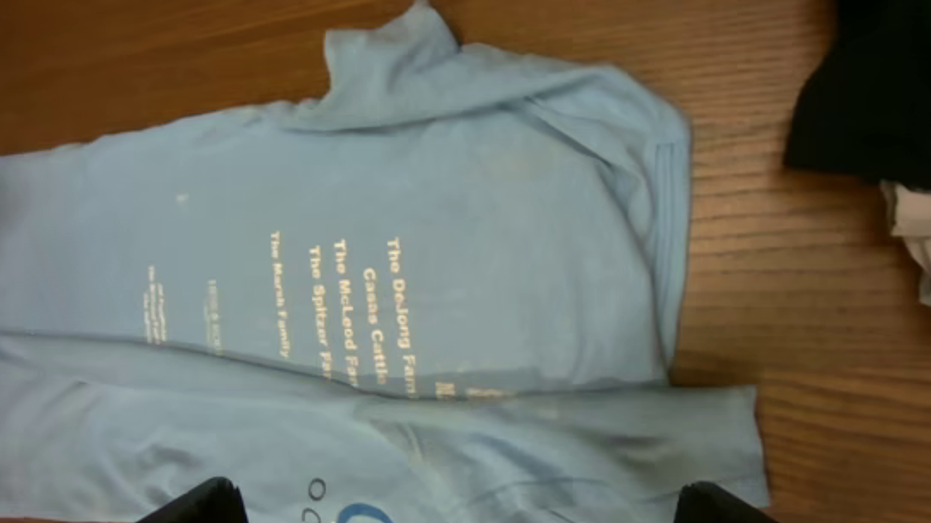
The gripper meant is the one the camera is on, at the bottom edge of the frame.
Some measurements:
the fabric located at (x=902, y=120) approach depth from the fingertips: 14 cm
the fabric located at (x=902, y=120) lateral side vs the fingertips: right
